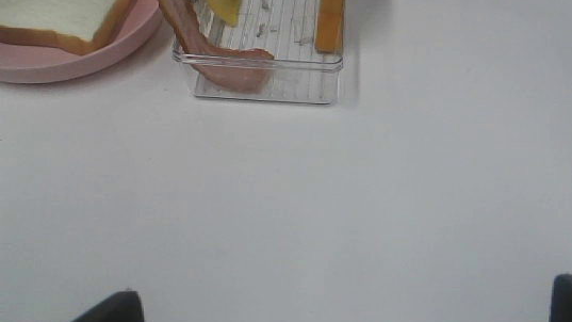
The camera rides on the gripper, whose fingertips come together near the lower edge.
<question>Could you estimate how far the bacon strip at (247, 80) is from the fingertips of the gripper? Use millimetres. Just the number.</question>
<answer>345</answer>
